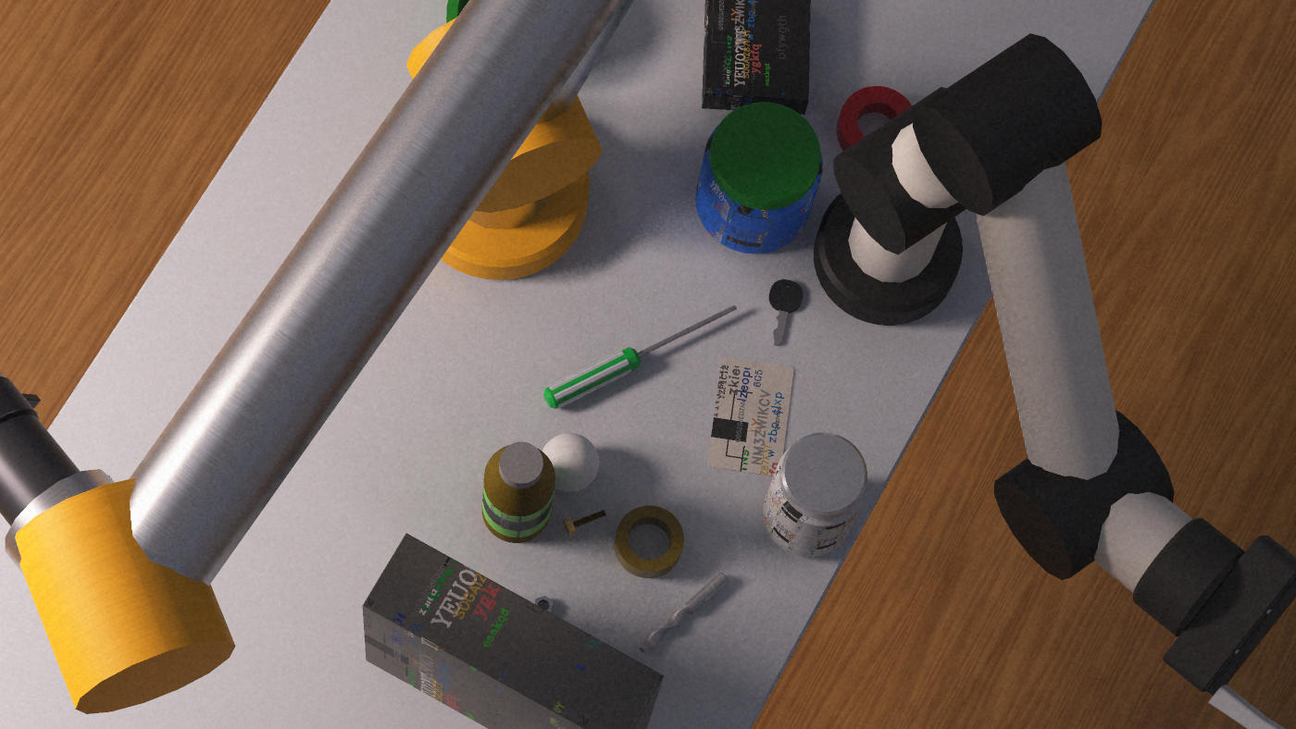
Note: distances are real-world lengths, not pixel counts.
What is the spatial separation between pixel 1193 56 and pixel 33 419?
6.033ft

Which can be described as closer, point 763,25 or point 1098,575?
point 763,25

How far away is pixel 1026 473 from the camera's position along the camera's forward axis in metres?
2.107

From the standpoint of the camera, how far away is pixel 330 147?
236.6 centimetres

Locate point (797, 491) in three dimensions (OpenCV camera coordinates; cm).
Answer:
(10.4, 8.8, 219.1)

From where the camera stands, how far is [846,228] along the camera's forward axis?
2.336 metres

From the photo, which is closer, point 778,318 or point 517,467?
point 517,467

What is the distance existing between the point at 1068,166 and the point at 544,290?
3.977ft

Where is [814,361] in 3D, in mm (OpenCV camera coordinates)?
(123, -2, 2338)

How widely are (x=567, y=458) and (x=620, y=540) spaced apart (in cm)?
7.1

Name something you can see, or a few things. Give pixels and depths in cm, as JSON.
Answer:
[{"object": "bolt", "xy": [581, 521], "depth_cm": 227.8}, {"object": "bottle", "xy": [517, 492], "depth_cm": 218.7}]

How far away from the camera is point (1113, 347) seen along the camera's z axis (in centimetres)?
335.5

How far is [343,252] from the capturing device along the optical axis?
74.60 inches

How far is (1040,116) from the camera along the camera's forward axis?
1987 millimetres

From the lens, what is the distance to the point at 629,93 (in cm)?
239.7

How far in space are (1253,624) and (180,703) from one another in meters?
0.744

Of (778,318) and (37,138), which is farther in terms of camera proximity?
(37,138)

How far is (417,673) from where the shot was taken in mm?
2189
